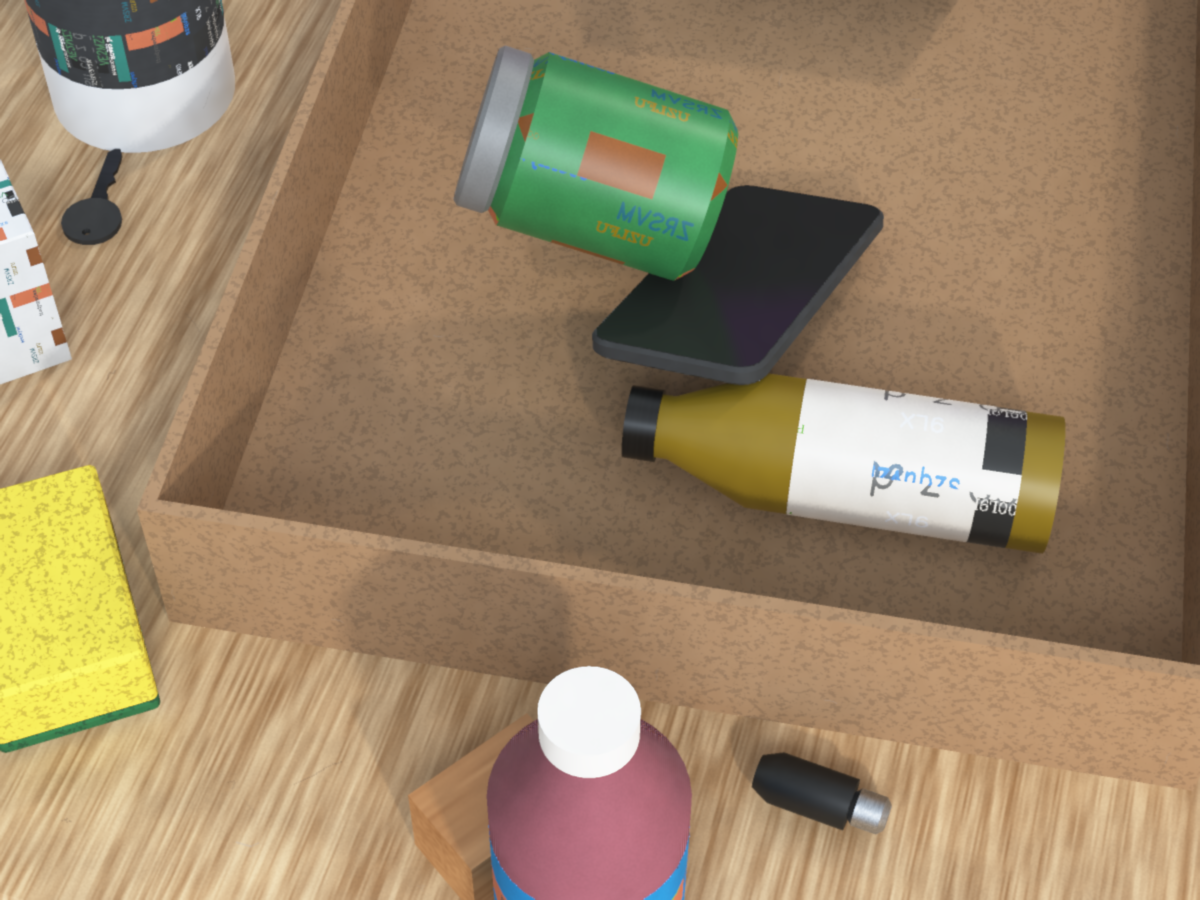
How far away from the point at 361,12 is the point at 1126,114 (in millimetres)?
367

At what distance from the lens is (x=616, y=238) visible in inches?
33.64

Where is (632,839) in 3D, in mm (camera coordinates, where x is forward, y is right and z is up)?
(631, 10, -117)

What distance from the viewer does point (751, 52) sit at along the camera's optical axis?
1.03 metres

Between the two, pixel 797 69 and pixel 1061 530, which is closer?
pixel 1061 530

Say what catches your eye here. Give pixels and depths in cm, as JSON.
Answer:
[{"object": "jar", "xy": [598, 162], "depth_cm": 83.8}, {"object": "phone", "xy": [742, 287], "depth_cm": 88.3}]

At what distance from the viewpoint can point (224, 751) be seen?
79.6 cm

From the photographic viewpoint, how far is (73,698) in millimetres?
782

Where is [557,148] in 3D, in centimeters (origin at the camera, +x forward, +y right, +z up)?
(83.6, -1.7, 12.0)

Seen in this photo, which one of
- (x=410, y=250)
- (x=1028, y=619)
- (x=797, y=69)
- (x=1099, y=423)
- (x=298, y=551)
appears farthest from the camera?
(x=797, y=69)

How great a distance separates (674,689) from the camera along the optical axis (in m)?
0.80

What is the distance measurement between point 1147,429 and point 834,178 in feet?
0.63

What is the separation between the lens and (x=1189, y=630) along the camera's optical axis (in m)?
0.81

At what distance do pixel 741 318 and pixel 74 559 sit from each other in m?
0.28

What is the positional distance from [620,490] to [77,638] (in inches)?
8.95

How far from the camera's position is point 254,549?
0.78m

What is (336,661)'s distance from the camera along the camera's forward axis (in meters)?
0.82

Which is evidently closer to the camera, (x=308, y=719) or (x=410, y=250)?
(x=308, y=719)
